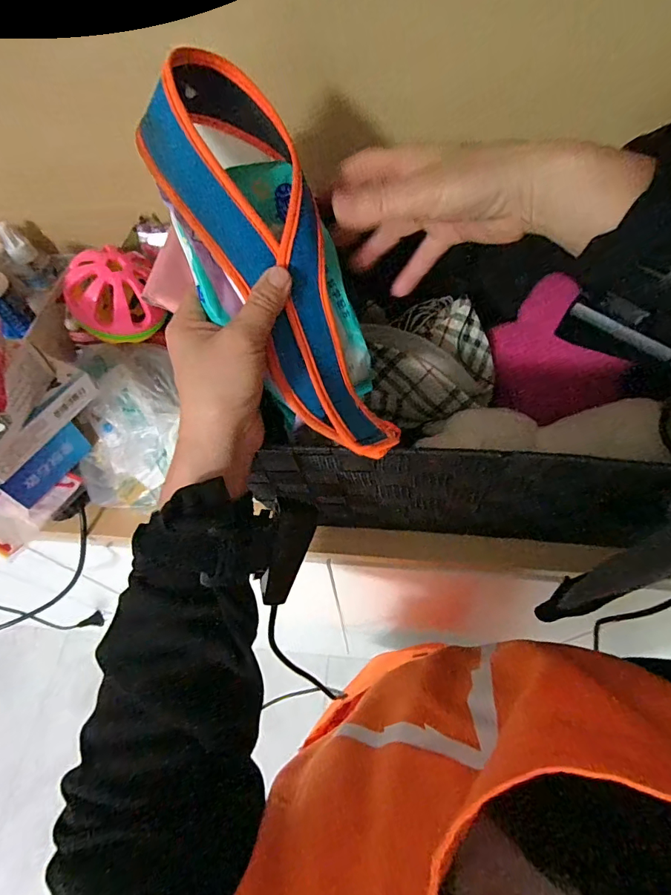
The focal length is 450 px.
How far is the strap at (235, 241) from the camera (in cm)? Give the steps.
Opposite edges: (187, 47), (356, 453)
Physical size ≈ 28.5 cm
Size in the image = sqrt((356 - 187)^2 + (453 - 47)^2) = 440 px
Distance = focal length * physical size / size in the image = 450 * 28.5 / 440 = 29.1 cm
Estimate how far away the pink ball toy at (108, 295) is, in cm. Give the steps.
Opposite edges: (68, 312), (165, 312)
Physical size ≈ 10.1 cm
Size in the image = 165 - 68 = 97 px
Distance = focal length * physical size / size in the image = 450 * 10.1 / 97 = 46.9 cm
